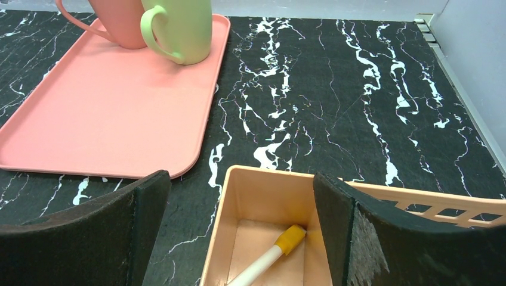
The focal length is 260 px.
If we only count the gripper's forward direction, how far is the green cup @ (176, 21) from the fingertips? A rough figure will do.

0.22 meters

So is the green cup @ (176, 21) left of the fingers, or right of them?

left

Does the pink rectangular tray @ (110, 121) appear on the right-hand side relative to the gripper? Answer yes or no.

no

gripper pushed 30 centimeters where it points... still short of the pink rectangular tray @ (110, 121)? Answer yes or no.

no

